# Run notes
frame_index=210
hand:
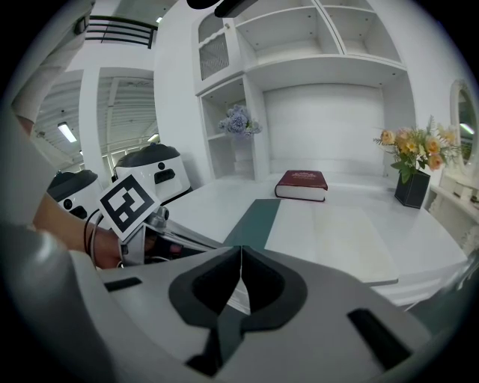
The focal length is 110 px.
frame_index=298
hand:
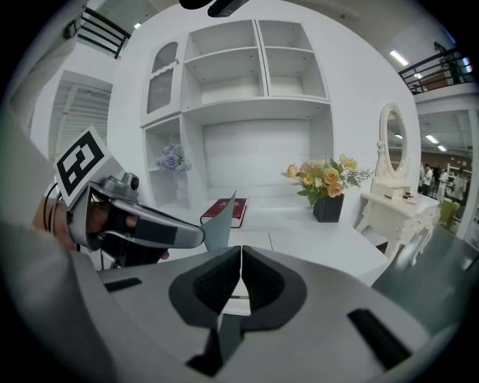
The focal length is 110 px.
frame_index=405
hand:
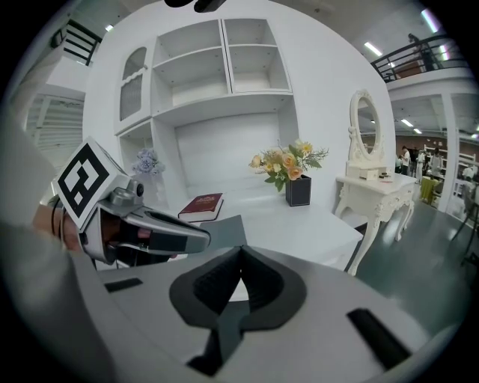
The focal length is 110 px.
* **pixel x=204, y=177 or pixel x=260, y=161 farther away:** Pixel x=204, y=177
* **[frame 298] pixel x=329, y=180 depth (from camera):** 24.4cm
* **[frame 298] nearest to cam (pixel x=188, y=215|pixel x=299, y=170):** Pixel x=299, y=170
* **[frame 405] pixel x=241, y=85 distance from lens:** 59.4cm
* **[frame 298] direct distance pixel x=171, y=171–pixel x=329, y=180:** 59.8cm
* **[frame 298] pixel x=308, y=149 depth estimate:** 64.9cm
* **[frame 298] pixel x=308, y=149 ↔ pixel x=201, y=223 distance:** 75.1cm
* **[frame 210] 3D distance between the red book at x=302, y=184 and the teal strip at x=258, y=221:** 19.0cm
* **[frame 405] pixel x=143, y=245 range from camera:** 9.0cm
